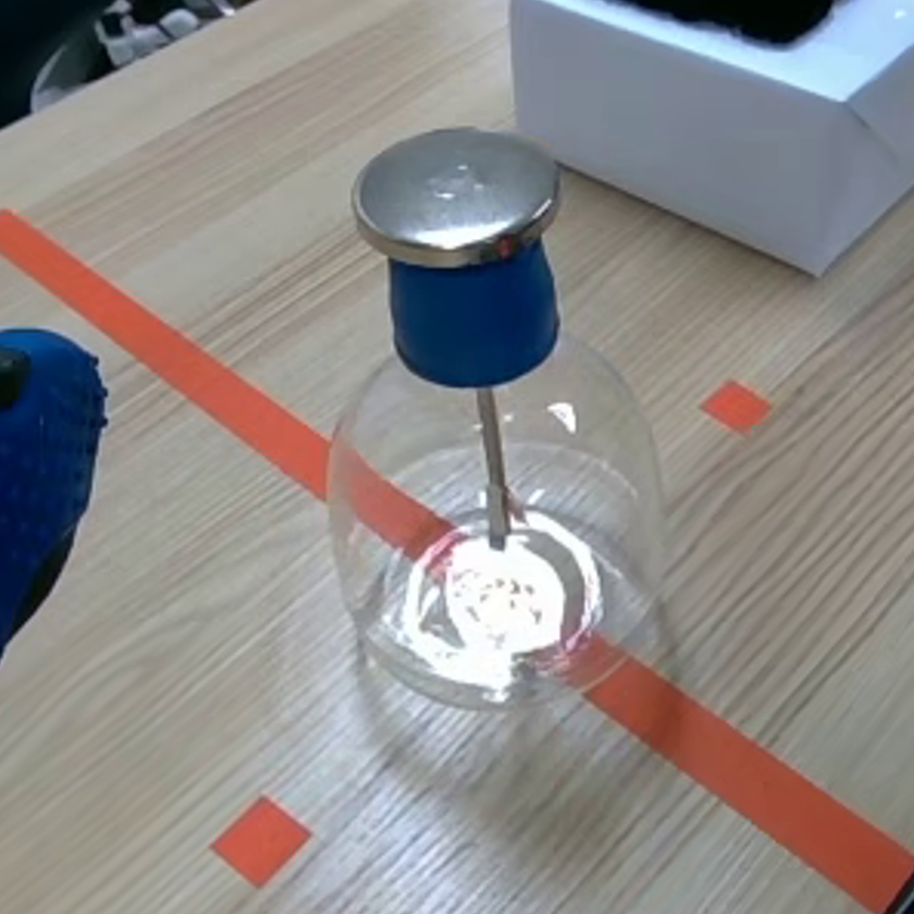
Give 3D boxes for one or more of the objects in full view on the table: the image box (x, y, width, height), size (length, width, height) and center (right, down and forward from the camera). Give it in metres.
- clear glass jar: [329, 332, 333, 376]; [0.085, 0.052, 0.101]; [0.012, 0.027, 0.327] m

